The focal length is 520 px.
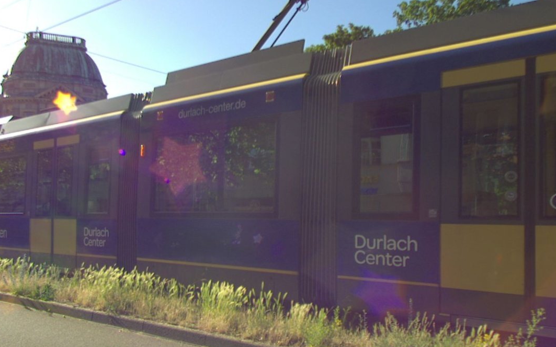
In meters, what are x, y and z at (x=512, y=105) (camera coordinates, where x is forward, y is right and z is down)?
(7.26, 2.99, -0.84)

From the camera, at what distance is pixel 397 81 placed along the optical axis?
226 inches

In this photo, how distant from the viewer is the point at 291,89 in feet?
21.6

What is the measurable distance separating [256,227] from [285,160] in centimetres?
89

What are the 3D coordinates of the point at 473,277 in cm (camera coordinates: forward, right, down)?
(511, 180, 95)

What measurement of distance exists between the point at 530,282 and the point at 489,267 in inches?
13.4

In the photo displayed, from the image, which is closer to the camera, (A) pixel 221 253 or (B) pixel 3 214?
(A) pixel 221 253

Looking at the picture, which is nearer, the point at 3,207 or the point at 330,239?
the point at 330,239

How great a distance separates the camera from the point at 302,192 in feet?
20.4

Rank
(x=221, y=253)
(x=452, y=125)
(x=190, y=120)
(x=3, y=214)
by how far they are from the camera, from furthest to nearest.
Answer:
1. (x=3, y=214)
2. (x=190, y=120)
3. (x=221, y=253)
4. (x=452, y=125)

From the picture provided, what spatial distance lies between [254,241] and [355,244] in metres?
1.35

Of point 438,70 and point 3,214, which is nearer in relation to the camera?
point 438,70

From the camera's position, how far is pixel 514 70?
16.9 ft

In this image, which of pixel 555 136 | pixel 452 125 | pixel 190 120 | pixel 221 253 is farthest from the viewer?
pixel 190 120

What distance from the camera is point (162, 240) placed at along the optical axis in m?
7.50

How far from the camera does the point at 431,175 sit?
5.54 metres

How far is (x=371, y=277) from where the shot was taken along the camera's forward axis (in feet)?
18.8

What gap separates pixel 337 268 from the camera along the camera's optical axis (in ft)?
19.4

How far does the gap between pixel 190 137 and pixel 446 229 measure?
255 inches

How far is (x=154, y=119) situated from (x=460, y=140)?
4.40 m

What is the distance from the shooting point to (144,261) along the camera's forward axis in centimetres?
771

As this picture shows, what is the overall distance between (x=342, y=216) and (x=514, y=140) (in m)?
3.02

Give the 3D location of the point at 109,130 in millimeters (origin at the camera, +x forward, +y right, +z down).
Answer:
(8530, -2839, -707)
